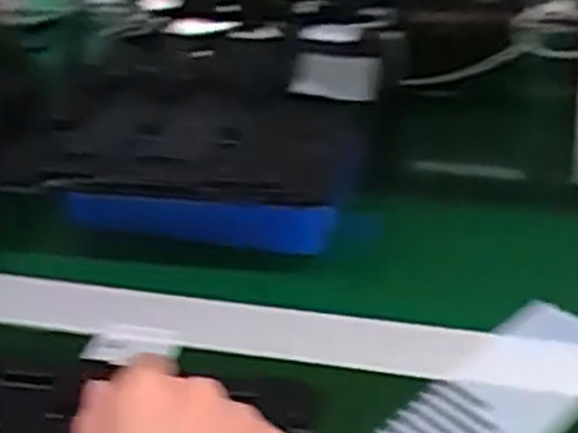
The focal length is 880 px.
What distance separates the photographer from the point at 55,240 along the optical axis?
1.905 ft

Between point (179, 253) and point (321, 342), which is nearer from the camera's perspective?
point (321, 342)

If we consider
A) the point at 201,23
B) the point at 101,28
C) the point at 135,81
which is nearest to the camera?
the point at 135,81

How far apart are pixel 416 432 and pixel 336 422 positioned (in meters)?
0.04

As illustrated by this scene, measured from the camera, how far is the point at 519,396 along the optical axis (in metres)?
0.46

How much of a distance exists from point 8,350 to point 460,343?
265 mm

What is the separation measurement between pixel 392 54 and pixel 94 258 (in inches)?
11.55

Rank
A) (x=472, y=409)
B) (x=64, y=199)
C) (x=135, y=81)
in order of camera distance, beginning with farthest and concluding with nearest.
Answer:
(x=135, y=81)
(x=64, y=199)
(x=472, y=409)

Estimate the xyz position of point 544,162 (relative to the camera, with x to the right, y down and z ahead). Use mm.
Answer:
(237, -50, 806)

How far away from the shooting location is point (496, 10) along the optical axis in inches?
29.91

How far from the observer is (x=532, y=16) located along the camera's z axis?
2.465 feet

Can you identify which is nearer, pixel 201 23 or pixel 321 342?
pixel 321 342

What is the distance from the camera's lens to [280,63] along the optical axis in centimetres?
73.7

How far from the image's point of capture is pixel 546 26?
0.76m

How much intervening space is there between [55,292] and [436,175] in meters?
0.42

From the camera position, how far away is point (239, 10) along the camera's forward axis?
0.73 m

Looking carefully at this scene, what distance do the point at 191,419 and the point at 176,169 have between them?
0.748ft

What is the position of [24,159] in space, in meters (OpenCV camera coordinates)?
(-0.169, -0.036, 0.592)

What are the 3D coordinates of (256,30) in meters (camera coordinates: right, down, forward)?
(-0.026, -0.152, 0.749)

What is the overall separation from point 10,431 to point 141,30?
1.448ft

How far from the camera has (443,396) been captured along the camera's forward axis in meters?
0.46

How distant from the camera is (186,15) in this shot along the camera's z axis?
2.492ft

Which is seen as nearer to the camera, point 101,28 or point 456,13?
point 456,13
